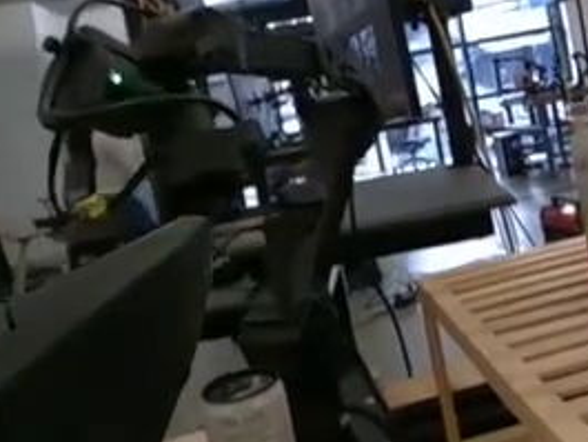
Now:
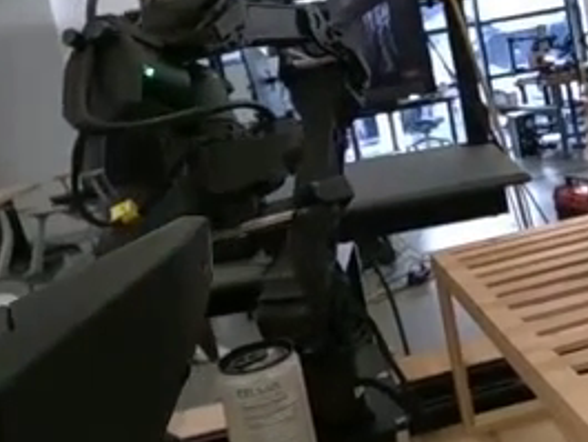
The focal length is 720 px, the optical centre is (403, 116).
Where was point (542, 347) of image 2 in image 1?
[527, 374]
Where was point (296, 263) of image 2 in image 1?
[282, 287]
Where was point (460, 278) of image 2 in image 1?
[445, 304]
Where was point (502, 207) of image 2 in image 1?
[489, 229]
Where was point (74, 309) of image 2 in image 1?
on the gripper
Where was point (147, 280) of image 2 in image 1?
on the gripper
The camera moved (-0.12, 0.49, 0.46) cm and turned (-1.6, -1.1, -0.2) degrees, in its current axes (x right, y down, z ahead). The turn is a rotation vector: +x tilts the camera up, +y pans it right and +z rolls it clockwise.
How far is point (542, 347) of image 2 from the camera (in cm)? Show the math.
Match in image 1: (527, 374)
Lens distortion: small
Corrected for the turn = (527, 374) rotated by (1.6, 1.1, 0.2) degrees = (539, 353)
Shift in y = 353 − 347 = 6 px, too small to triangulate
Estimated depth ≈ 39.2 cm
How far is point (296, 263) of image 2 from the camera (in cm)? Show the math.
Match in image 1: (282, 287)
Lens distortion: small
Corrected for the turn = (282, 287) rotated by (1.6, 1.1, 0.2) degrees = (296, 265)
Shift in y = 265 − 263 = 2 px, too small to triangulate
Estimated depth ≈ 61.8 cm
